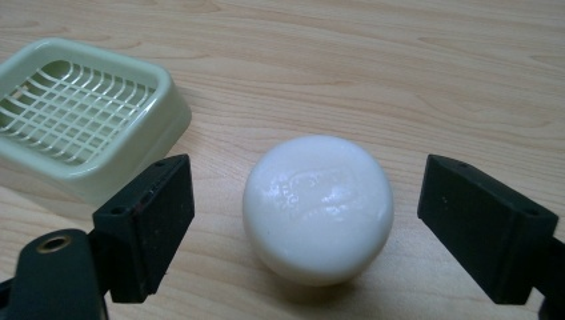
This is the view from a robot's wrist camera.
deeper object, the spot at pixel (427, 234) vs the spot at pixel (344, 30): The spot at pixel (344, 30).
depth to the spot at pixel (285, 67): 8.5 inches.
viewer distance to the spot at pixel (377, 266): 5.5 inches.
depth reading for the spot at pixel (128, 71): 7.2 inches.
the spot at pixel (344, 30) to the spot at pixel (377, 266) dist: 7.2 inches.
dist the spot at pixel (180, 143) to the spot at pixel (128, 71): 2.2 inches.
